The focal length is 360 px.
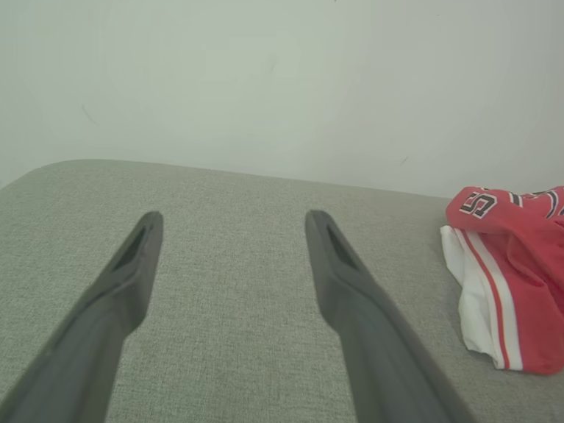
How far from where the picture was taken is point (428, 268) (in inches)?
13.61

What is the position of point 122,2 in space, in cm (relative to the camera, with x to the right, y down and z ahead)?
(-24.4, -32.3, 50.5)

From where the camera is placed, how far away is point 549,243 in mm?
273

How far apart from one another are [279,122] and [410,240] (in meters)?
0.321

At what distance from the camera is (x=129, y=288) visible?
76mm

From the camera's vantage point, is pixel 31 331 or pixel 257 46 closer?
pixel 31 331

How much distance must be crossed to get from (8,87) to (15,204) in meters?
0.337

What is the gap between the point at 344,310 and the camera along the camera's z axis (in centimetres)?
8.4

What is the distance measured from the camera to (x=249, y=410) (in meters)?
0.212

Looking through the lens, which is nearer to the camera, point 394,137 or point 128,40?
point 128,40

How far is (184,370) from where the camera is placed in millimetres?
222

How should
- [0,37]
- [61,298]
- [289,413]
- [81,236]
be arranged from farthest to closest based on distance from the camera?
[0,37], [81,236], [61,298], [289,413]

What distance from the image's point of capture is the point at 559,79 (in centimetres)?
62.7

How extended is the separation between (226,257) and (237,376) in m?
0.106

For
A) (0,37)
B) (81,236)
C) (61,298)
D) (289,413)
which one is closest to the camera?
(289,413)

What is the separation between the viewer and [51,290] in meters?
0.252

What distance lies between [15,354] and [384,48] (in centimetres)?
60.3

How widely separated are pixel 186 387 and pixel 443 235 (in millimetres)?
271

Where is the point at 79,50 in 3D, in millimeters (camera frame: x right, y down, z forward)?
(-329, -263, 530)

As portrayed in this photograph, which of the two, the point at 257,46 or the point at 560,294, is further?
the point at 257,46

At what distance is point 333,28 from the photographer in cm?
55.4

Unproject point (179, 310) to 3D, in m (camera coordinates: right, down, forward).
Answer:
(-0.073, 0.071, 0.256)

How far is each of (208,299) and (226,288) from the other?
0.061 ft
